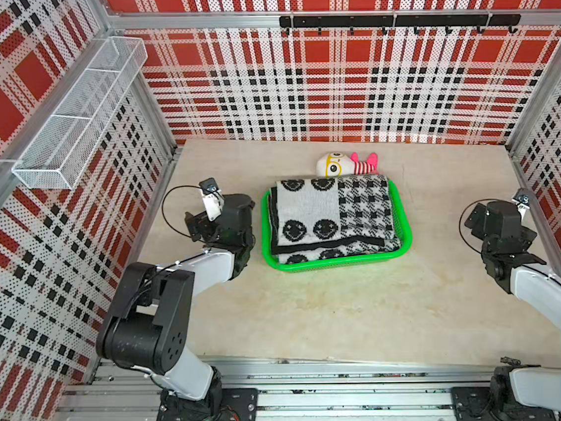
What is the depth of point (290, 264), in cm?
85.9
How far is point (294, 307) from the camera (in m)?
0.892
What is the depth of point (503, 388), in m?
0.666
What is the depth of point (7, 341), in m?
0.641
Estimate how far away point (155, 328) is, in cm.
46.0
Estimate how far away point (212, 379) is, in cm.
65.6
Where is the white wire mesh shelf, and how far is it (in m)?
(57, 158), 0.696 m
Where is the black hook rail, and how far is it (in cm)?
(480, 22), 90.2 cm
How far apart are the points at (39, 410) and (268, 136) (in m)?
0.902
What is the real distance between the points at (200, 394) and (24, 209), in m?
0.472
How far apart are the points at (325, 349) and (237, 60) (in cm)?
79.4
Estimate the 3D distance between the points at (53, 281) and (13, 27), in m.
0.495
